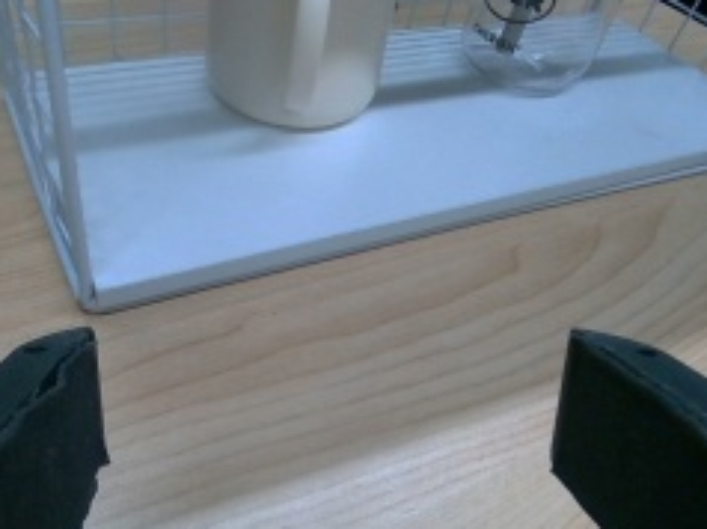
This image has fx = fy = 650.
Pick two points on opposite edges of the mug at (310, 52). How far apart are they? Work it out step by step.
Actual span ≈ 7.8 cm
Edge pixels: (206, 52), (381, 52)
Apparent span = 381 - 206 = 175 px
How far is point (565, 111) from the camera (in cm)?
34.0
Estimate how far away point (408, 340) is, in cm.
24.4
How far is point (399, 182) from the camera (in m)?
0.282
